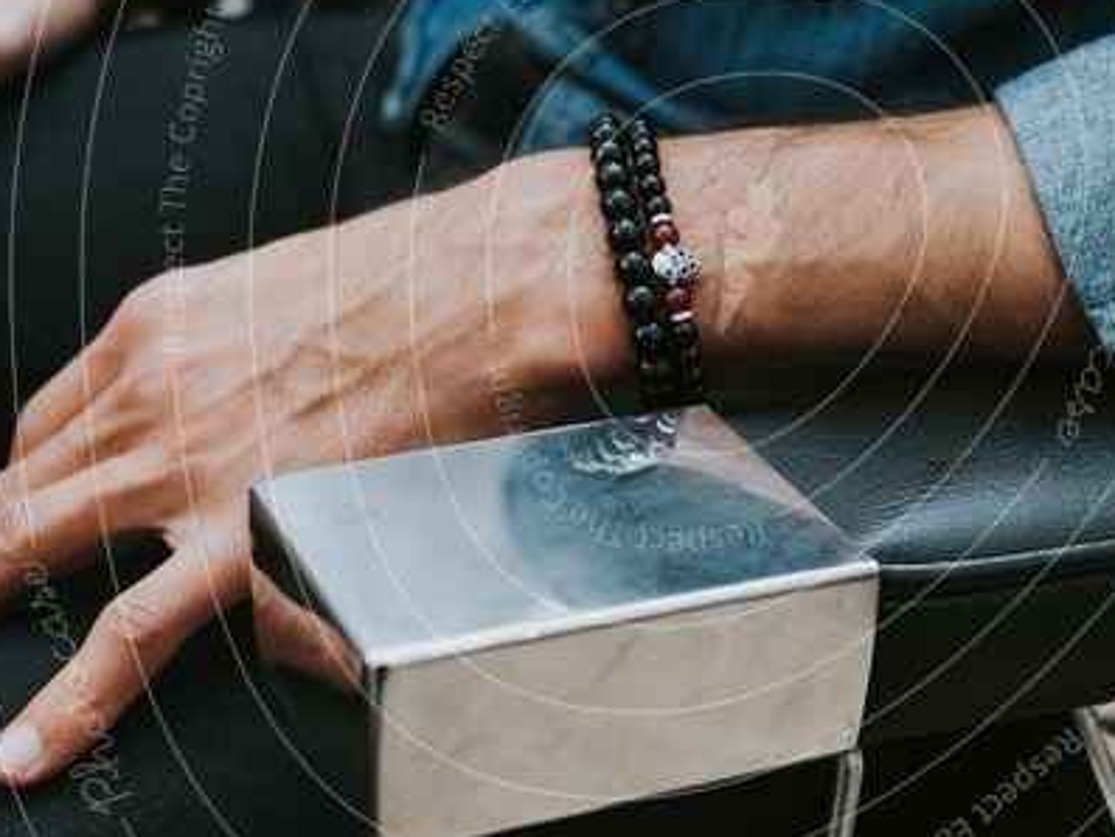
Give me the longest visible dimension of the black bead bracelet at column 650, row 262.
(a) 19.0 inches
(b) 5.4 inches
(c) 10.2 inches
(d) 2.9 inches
d
